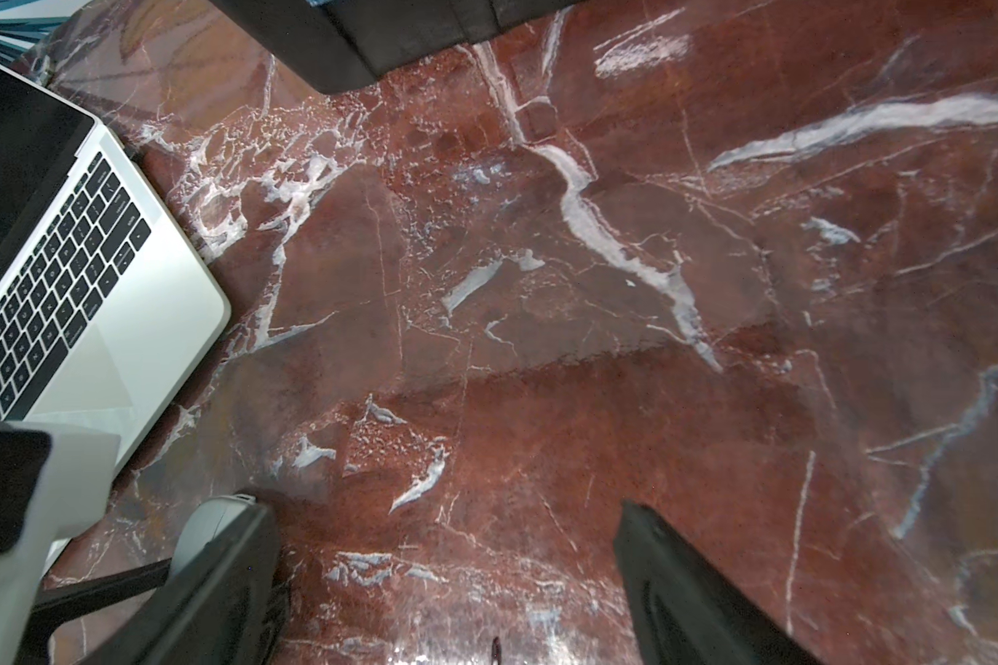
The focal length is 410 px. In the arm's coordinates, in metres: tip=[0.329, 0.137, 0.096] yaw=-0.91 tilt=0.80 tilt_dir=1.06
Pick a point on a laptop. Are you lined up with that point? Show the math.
Laptop: at (47, 307)
Going straight down, the gripper lands at: (523, 474)
Gap right in the image ≈ -0.342 m
Gap up in the image ≈ 0.088 m
Image right, in the arm's axes = (cos(yaw), sin(yaw)) = (cos(-0.91), sin(-0.91)) = (0.614, -0.790)
Image up, in the arm's axes = (-sin(yaw), cos(yaw)) = (0.790, 0.614)
Move = gap right × image right + gap up × image up = -0.342 × (0.614, -0.790) + 0.088 × (0.790, 0.614) = (-0.140, 0.324) m
Target = tip + move = (0.329, 0.137) + (-0.140, 0.324) = (0.189, 0.461) m
Distance to move = √((-0.140)² + 0.324²) = 0.353 m
Lined up (within 0.02 m)? 0.353 ≥ 0.02, so no
